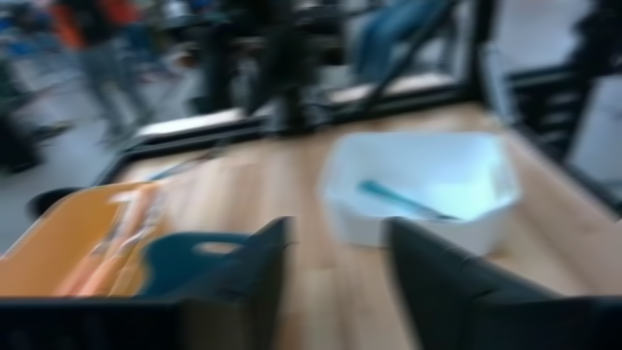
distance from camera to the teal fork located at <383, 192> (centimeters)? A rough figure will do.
about 44 centimeters
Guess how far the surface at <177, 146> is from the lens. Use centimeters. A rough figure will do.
about 65 centimeters
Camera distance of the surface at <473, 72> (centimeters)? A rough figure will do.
about 59 centimeters
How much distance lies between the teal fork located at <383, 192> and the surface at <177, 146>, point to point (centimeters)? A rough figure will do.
about 44 centimeters
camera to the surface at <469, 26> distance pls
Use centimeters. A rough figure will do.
about 55 centimeters
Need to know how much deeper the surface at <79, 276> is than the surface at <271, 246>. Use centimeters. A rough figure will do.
about 29 centimeters
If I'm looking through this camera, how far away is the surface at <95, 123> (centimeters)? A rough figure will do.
about 336 centimeters
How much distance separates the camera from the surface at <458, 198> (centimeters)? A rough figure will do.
about 41 centimeters
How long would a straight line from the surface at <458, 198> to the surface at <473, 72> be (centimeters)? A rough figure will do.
about 31 centimeters
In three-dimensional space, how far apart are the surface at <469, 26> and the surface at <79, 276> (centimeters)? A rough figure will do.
about 70 centimeters
